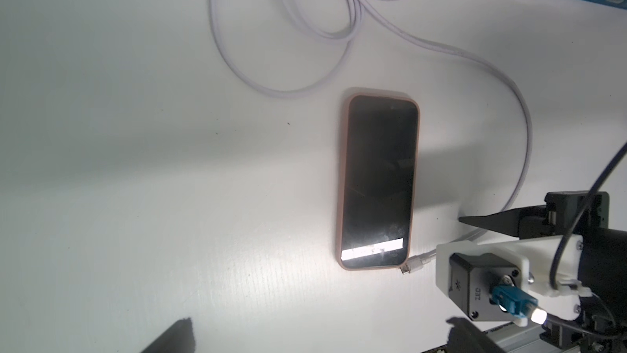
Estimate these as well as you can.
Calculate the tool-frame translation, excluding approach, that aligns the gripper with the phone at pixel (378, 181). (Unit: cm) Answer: You'd move 5.4 centimeters right and 2.3 centimeters down.
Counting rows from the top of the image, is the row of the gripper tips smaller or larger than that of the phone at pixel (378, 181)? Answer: The row number is larger for the gripper tips.
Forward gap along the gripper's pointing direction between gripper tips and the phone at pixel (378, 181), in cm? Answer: Something like 15.3 centimeters.
